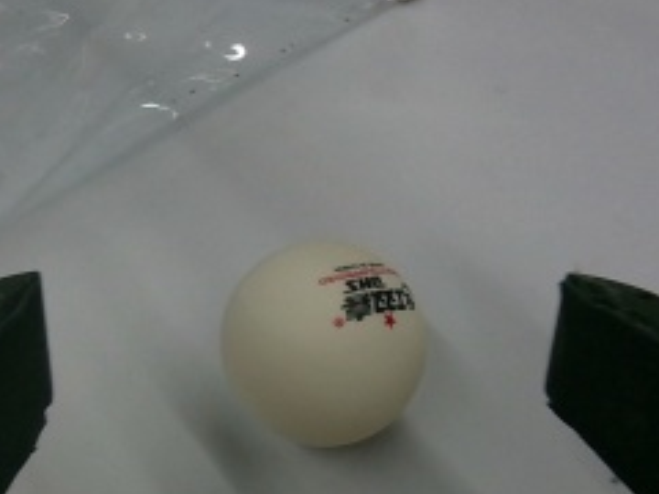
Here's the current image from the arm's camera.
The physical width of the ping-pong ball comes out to 37 mm.
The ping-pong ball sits 100 mm from the camera.
